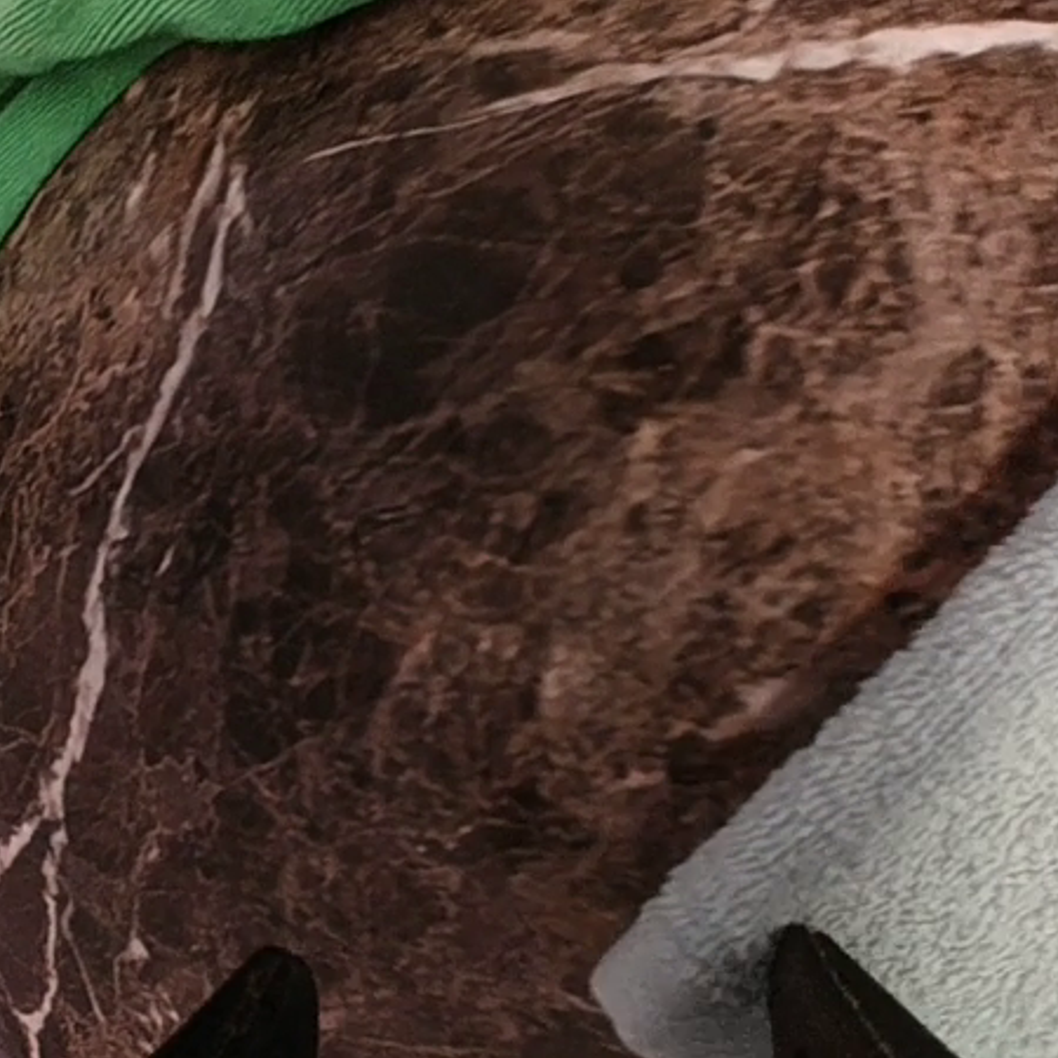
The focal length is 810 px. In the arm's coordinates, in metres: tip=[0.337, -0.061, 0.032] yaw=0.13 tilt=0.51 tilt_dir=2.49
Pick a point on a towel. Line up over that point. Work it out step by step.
Towel: at (1040, 826)
Going straight down, the gripper lands at: (593, 915)
Error right in the image ≈ 0.060 m
Error up in the image ≈ 0.020 m
Image right, in the arm's axes = (cos(yaw), sin(yaw)) = (cos(0.13), sin(0.13)) = (0.992, 0.130)
Image up, in the arm's axes = (-sin(yaw), cos(yaw)) = (-0.130, 0.992)
Move = error right · image right + error up · image up = 0.060 · (0.992, 0.130) + 0.020 · (-0.130, 0.992) = (0.057, 0.028) m
Target = tip + move = (0.337, -0.061) + (0.057, 0.028) = (0.394, -0.033) m
Distance to move = √(0.057² + 0.028²) = 0.064 m
Lined up to begin with (within 0.02 m)? 0.064 ≥ 0.02, so no
